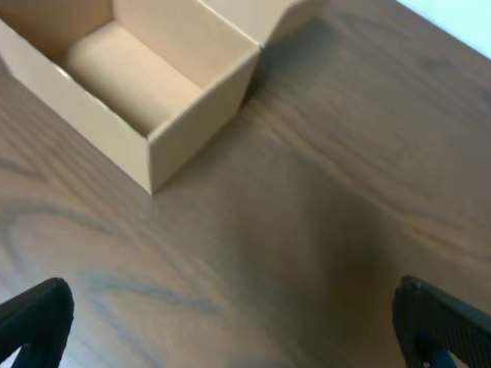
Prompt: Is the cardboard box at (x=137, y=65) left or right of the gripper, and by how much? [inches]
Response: 4.1 inches left, more or less.

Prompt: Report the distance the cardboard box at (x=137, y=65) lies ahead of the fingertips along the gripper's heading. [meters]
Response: That'd be 0.320 meters.

